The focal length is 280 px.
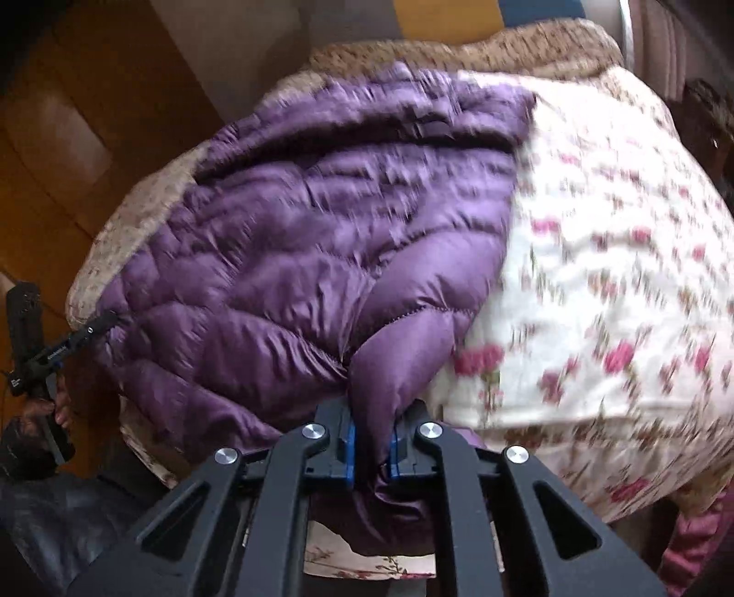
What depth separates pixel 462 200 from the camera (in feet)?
0.565

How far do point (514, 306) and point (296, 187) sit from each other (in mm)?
202

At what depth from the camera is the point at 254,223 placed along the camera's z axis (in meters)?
0.217

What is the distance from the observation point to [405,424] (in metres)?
0.086

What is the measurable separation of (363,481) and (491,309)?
124mm

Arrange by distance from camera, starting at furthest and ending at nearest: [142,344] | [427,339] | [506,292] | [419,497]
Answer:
[142,344] > [506,292] > [427,339] > [419,497]

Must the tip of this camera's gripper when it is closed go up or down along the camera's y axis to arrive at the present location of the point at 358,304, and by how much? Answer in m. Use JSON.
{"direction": "up", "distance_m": 0.038}

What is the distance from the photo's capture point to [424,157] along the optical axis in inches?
8.95

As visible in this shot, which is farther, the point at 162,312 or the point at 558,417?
the point at 162,312

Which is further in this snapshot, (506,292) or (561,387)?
(506,292)

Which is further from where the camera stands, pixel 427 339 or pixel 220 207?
pixel 220 207

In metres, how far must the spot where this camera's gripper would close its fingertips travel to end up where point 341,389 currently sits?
0.012

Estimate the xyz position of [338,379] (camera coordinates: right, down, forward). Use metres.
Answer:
(-0.012, 0.034, 0.132)

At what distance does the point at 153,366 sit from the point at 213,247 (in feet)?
0.387

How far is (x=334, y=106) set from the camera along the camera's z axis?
0.919 feet

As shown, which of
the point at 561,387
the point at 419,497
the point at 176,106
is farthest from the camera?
the point at 176,106

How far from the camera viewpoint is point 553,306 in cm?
14.7

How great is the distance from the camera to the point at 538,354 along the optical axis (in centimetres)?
13.8

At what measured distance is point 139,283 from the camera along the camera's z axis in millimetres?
226

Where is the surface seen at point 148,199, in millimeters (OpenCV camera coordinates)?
(-564, -286, 541)

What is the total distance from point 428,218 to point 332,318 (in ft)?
0.275

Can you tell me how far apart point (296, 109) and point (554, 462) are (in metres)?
0.456

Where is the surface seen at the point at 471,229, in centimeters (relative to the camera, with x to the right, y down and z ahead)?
(6.4, -4.6, 15.4)

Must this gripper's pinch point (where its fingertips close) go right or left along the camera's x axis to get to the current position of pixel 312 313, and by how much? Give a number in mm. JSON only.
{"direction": "left", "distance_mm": 29}

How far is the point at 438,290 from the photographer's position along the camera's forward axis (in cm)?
12.1

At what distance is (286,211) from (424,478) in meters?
0.207

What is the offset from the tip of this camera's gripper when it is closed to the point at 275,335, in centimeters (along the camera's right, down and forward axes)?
(-5.0, -2.2, 2.3)
